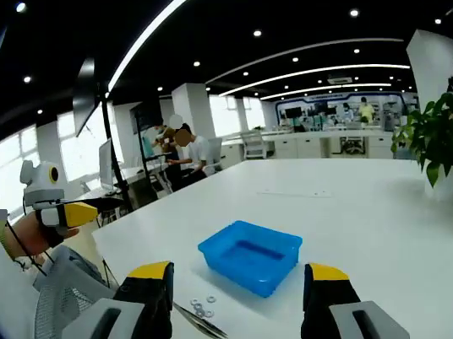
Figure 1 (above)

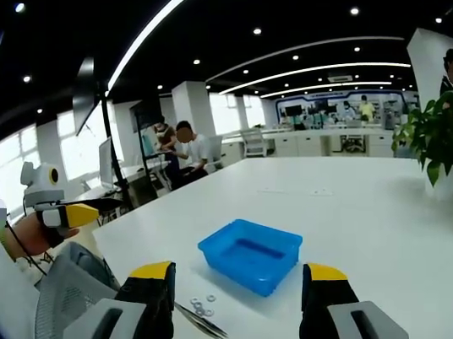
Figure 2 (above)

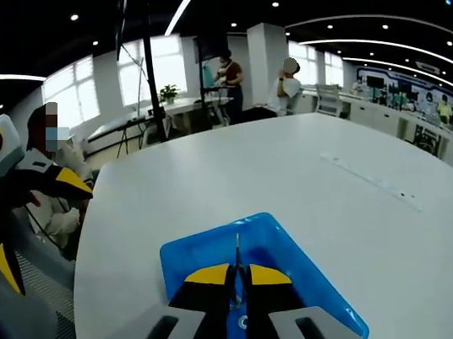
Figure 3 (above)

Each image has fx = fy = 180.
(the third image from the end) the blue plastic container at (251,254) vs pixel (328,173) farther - Pixel (328,173)
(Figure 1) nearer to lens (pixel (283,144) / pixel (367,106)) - Pixel (283,144)
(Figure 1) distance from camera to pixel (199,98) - 13.2 ft
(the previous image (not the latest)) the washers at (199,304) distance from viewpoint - 0.8 ft
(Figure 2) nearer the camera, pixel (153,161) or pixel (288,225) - Pixel (288,225)
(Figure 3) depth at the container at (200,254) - 0.6 ft
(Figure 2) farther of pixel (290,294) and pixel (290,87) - Pixel (290,87)
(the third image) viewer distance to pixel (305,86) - 14.9 ft
